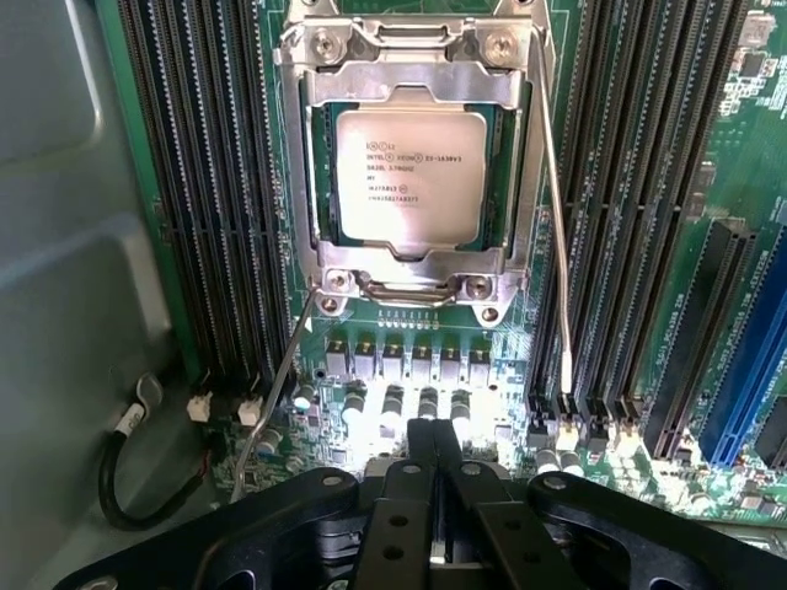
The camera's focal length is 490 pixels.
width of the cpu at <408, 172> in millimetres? ~44 mm
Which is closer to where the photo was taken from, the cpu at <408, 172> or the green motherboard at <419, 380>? the cpu
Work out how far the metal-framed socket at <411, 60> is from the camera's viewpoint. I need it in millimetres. ~129 mm
